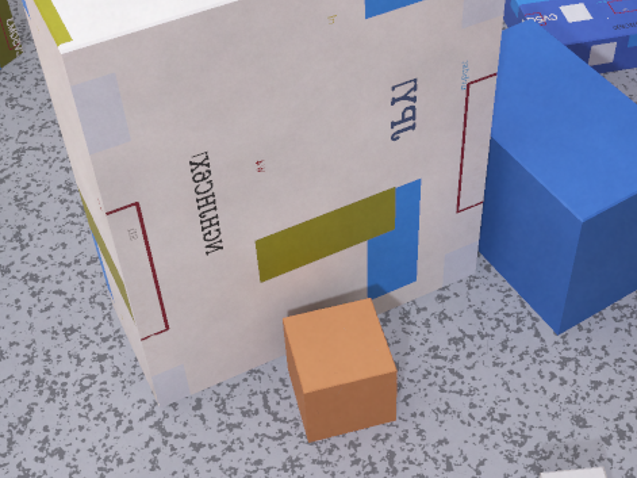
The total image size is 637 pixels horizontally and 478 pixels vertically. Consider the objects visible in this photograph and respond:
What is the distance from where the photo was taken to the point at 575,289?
1.525 ft

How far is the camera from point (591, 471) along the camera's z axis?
418mm

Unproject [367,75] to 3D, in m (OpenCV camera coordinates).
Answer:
(0.018, -0.060, 0.386)

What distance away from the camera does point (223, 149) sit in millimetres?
380

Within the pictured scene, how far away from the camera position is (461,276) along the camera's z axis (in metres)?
0.510

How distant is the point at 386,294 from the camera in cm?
49.1

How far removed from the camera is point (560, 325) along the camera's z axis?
481mm

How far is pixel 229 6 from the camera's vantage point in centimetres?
33.7

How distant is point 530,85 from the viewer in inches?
19.03

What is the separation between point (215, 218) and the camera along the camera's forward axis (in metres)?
0.403

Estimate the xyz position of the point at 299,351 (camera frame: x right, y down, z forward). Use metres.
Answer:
(-0.008, 0.047, 0.441)
